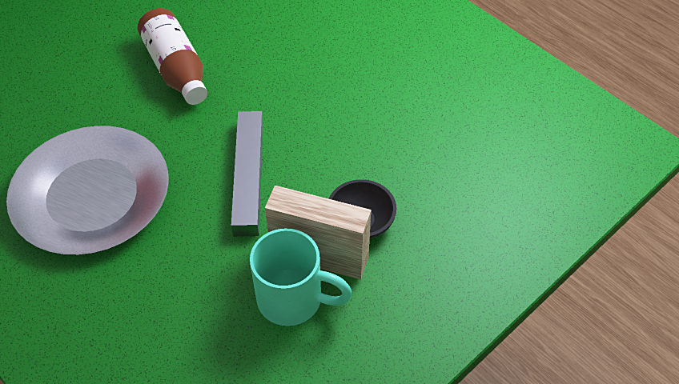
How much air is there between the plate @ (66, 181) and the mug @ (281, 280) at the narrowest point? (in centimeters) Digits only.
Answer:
15
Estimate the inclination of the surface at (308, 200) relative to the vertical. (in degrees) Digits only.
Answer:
90
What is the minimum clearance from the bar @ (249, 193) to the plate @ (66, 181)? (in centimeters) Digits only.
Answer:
8
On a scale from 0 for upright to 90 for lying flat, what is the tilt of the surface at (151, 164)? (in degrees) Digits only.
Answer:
69
